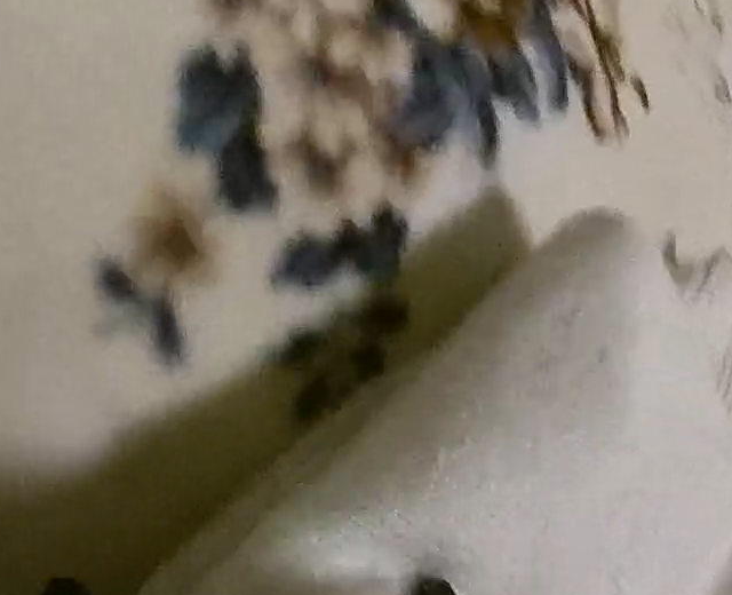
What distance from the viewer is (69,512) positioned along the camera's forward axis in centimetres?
10.4

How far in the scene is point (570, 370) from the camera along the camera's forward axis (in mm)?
142

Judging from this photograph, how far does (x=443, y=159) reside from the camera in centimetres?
17.1

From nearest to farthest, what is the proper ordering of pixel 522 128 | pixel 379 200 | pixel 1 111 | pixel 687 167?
pixel 1 111 → pixel 379 200 → pixel 522 128 → pixel 687 167

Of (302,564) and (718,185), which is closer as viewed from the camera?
(302,564)

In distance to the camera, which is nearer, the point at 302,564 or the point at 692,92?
the point at 302,564

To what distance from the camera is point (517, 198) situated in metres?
0.19

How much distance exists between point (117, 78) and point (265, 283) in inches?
1.89

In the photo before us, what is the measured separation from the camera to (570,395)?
0.14m

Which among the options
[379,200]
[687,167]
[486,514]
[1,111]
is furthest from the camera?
[687,167]

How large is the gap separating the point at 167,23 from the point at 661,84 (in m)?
0.23

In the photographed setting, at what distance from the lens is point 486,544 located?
125 millimetres

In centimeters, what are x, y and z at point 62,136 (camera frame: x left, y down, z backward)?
(5.0, -2.9, -10.9)

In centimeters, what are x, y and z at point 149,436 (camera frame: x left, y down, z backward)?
(3.7, 2.4, -11.5)

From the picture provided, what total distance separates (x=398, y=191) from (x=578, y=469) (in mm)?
72

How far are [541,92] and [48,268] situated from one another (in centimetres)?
15.3

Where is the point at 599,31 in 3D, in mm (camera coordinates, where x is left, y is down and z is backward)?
(-88, -99, -237)

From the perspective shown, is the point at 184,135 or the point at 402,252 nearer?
the point at 184,135

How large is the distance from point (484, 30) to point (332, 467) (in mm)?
133

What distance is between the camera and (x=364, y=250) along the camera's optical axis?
0.15 m

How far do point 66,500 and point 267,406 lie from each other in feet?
0.14

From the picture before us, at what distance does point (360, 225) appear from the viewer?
152 mm

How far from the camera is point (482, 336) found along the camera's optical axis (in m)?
0.14
